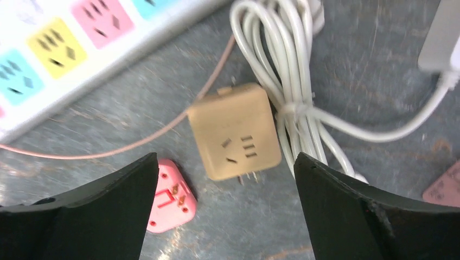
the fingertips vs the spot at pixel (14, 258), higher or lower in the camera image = Higher
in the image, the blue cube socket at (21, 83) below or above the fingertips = Above
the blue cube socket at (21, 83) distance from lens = 17.7 centimeters
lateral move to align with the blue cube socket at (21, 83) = Left by 15.6 centimeters
